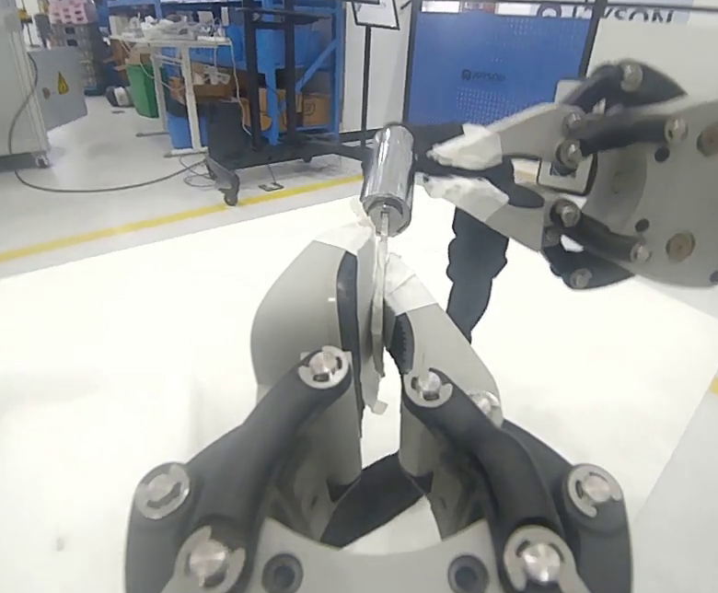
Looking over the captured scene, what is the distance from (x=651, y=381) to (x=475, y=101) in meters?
3.269

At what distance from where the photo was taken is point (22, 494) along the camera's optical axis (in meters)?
0.293

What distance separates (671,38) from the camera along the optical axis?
2.203 meters

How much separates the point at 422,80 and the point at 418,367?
3.884 m

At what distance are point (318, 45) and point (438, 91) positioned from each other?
1036mm

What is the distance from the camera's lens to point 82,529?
0.911 ft

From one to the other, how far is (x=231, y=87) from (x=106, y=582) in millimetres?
3261

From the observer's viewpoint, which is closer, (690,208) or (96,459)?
(690,208)

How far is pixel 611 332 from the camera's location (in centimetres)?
51.4

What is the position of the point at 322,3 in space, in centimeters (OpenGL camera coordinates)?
(-24.2, 191.4, -275.4)

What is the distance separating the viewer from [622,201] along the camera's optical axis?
17.0 centimetres

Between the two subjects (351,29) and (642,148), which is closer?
(642,148)

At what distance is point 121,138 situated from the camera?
3.676 meters

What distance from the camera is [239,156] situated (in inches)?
102.54

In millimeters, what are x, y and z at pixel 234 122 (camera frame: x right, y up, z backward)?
(-723, 1008, -2520)

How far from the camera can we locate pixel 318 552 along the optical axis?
0.064m

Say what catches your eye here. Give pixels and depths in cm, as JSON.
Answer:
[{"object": "yellow warning triangle", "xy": [61, 82], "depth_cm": 311.1}, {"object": "blue panel", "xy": [510, 63], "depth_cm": 294.0}]
